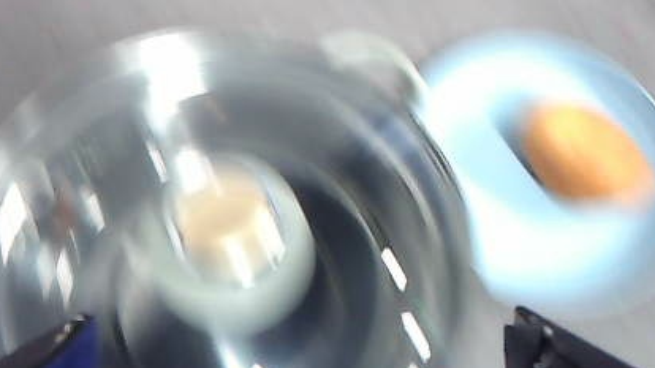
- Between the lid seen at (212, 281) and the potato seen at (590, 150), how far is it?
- 28.5 cm
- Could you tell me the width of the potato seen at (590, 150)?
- 6.3 cm
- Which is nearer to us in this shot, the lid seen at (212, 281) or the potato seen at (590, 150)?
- the lid
